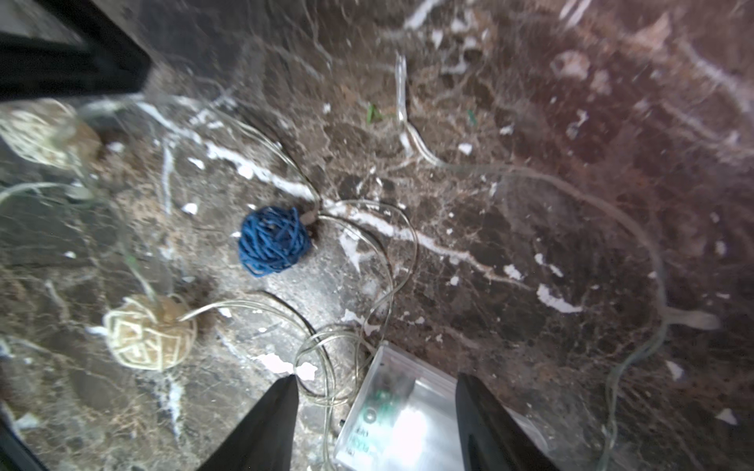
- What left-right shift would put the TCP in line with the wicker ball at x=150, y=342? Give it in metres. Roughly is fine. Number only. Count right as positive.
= -0.10
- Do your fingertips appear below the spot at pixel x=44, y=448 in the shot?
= no
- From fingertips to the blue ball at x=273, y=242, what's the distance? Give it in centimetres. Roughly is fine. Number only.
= 7
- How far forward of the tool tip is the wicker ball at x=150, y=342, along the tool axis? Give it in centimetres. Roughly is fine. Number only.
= 2
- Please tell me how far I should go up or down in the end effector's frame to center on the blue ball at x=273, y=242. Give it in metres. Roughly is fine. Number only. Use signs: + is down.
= -0.04
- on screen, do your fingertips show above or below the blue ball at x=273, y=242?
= below
